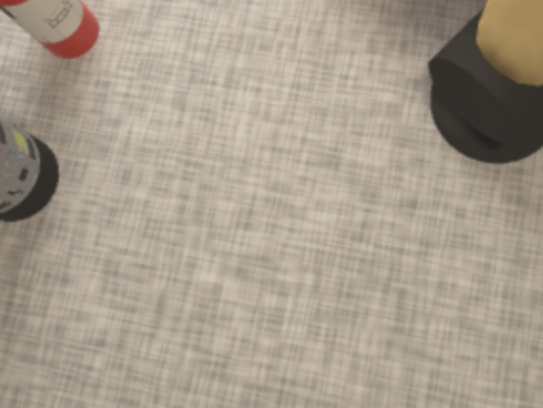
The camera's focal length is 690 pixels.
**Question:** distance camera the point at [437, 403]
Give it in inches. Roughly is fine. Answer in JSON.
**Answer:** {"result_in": 24}

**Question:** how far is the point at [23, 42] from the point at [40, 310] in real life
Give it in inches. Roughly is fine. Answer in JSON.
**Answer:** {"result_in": 11}

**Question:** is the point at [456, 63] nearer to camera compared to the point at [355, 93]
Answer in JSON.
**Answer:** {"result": true}

